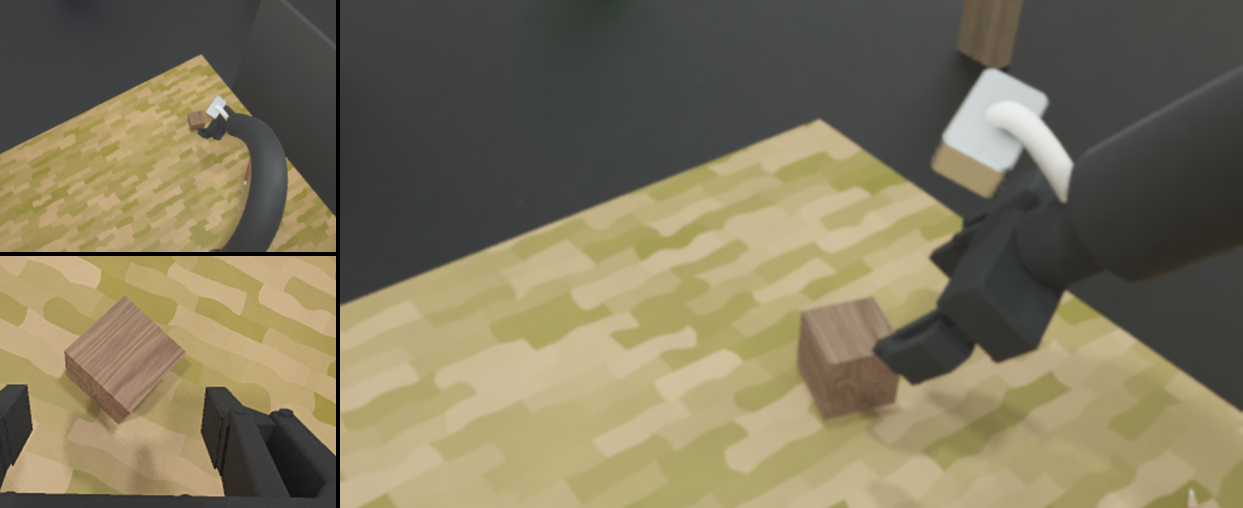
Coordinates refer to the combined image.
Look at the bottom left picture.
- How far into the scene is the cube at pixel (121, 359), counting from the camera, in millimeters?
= 196
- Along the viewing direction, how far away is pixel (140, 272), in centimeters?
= 27.8
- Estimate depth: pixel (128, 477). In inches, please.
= 9.1
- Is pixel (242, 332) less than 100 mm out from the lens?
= No
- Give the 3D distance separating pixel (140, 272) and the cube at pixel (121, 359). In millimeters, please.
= 114
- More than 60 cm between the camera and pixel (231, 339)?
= No
